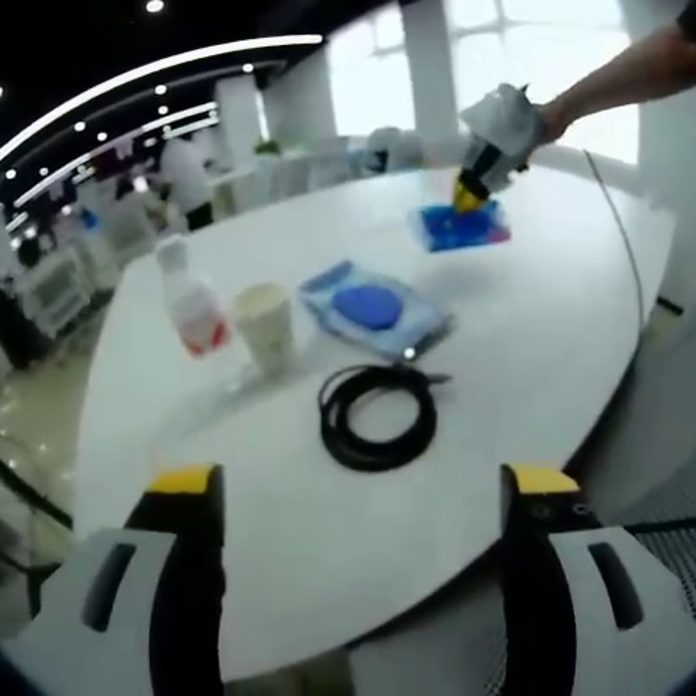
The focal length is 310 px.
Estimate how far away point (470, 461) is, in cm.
22.7
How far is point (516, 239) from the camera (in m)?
0.564
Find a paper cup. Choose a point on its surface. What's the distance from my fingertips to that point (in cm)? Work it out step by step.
Where the fingertips would meet: pixel (351, 459), depth ≈ 12.4 cm
Paper cup: pixel (263, 305), depth ≈ 30.1 cm
Ahead = object depth - fingertip depth = 30.1 - 12.4 = 17.7 cm
Right of the fingertips ≈ -9.3 cm
Down from the fingertips ≈ -8.7 cm
Straight-line distance = √(ahead² + right² + down²) = √(17.7² + (-9.3)² + (-8.7)²) = 21.8 cm
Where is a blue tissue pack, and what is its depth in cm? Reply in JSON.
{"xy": [447, 231], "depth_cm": 39.2}
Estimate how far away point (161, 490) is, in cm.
8.4
